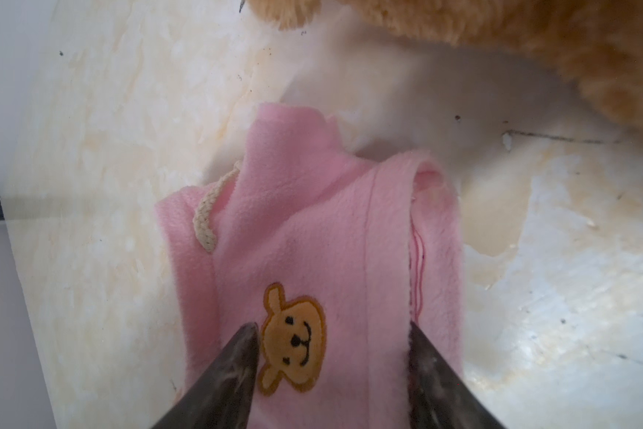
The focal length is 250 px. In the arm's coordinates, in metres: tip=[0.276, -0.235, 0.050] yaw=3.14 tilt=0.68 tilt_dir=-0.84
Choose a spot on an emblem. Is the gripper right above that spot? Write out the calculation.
Emblem: pixel (293, 343)
Going straight down, the gripper lands at: (323, 340)
Gap right in the picture ≈ -0.012 m
Gap up in the picture ≈ -0.002 m
Picture right, in the arm's axes = (cos(yaw), sin(yaw)) = (cos(3.14), sin(3.14)) = (-1.000, 0.002)
Picture up, in the arm's axes = (-sin(yaw), cos(yaw)) = (-0.002, -1.000)
Move = gap right × picture right + gap up × picture up = -0.012 × (-1.000, 0.002) + (-0.002) × (-0.002, -1.000) = (0.012, 0.002) m
Goal = tip + move = (0.276, -0.235) + (0.012, 0.002) = (0.288, -0.233) m
Distance to move = √(0.012² + 0.002²) = 0.012 m
Lined up (within 0.02 m)? 0.012 < 0.02, so yes
